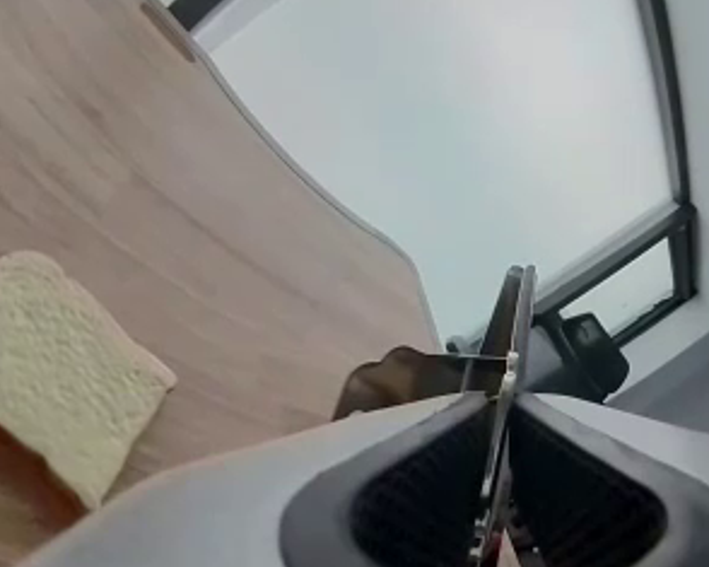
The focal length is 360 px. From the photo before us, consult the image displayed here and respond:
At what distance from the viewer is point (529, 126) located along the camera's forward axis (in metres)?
0.987

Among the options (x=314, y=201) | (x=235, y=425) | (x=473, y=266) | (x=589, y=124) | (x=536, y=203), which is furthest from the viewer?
(x=473, y=266)

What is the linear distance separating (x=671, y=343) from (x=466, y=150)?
1896mm

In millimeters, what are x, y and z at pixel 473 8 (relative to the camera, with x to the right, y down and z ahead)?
(259, -711, 743)

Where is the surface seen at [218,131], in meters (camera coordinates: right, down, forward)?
(-0.198, -0.200, 0.499)

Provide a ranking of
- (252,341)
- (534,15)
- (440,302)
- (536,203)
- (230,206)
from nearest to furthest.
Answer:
(252,341) → (230,206) → (534,15) → (536,203) → (440,302)

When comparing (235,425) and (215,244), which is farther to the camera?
(215,244)

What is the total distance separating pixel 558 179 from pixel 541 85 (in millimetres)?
387

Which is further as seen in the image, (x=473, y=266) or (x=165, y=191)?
(x=473, y=266)

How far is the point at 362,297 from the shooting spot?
59.2 cm

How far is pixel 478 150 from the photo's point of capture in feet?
3.443

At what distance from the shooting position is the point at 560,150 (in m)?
1.051

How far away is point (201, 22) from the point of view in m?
0.708

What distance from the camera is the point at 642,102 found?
0.896 m

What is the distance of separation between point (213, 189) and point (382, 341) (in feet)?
1.019

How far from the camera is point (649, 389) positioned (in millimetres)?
1995

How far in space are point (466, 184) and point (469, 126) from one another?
0.212 meters

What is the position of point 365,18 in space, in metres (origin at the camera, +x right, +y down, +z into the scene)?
(-0.017, -0.643, 0.777)

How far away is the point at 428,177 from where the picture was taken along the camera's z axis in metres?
1.118

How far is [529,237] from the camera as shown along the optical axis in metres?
1.328

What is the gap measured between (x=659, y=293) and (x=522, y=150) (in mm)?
1536

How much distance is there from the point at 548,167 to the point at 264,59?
966 millimetres
